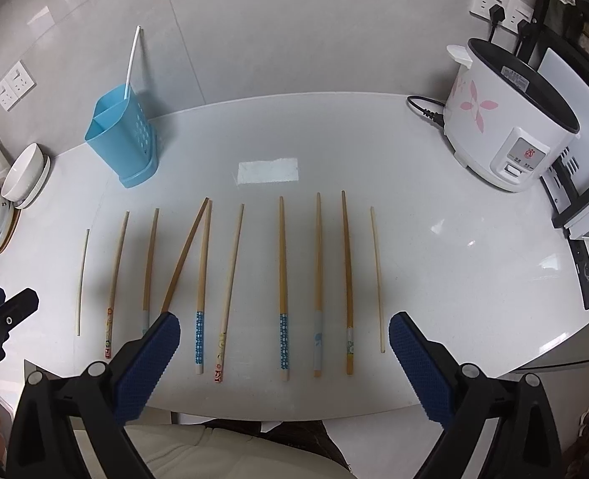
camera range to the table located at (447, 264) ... 312 mm
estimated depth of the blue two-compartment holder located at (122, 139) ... 313 mm
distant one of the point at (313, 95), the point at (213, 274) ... The point at (313, 95)
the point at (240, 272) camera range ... 323 mm
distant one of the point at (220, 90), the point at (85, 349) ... The point at (220, 90)
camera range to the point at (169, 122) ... 466 mm
